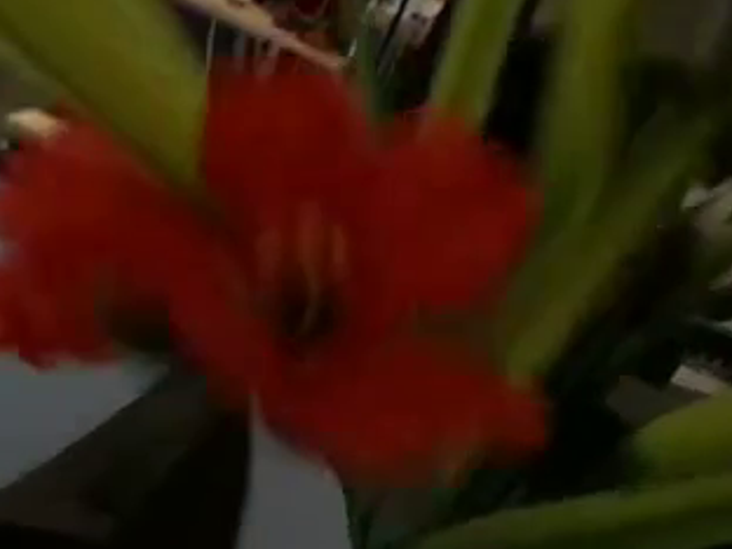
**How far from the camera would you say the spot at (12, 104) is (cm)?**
About 298.5 centimeters

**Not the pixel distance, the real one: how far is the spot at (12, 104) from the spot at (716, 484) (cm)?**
About 334.3 centimeters

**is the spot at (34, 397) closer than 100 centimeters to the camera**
Yes

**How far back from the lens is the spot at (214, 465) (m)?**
About 0.080 meters

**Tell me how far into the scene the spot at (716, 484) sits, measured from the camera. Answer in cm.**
About 6.8 centimeters

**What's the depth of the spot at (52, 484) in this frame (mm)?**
About 63 millimeters

